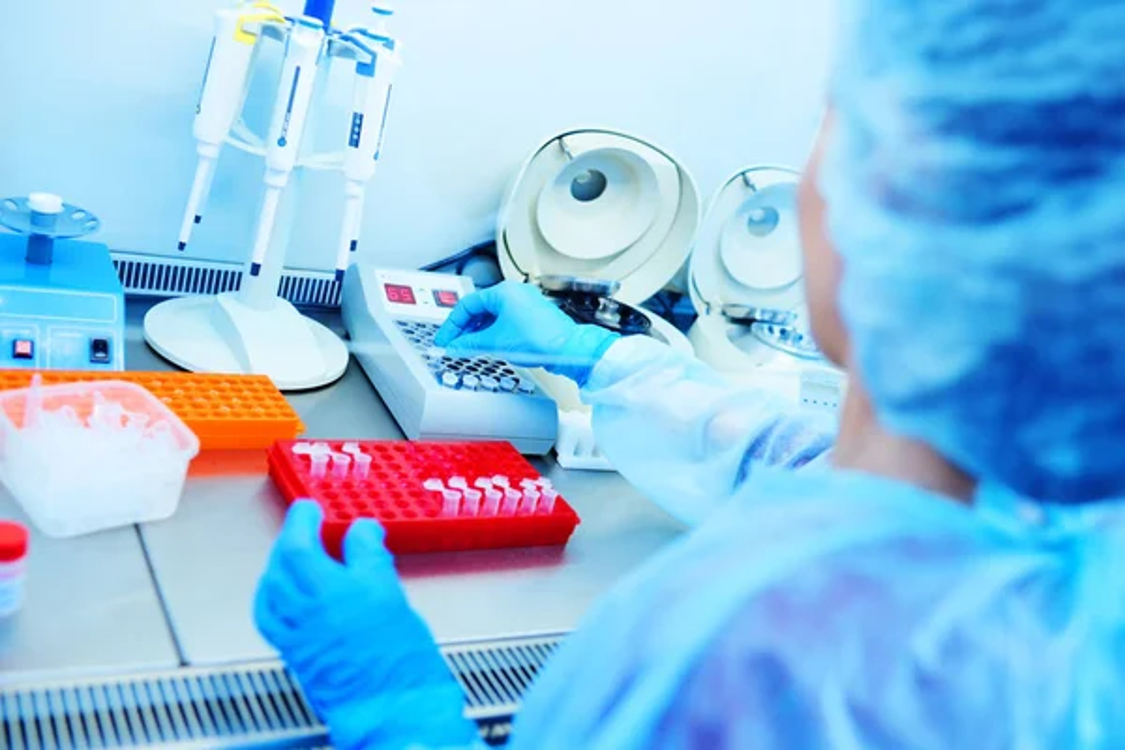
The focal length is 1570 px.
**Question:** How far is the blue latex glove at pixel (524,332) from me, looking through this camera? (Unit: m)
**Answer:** About 1.31 m.

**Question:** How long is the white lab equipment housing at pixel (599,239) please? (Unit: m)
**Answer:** About 0.32 m.

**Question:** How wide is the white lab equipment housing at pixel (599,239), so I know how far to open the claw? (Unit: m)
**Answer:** About 0.18 m.

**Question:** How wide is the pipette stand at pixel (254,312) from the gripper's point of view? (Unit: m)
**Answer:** About 0.16 m.

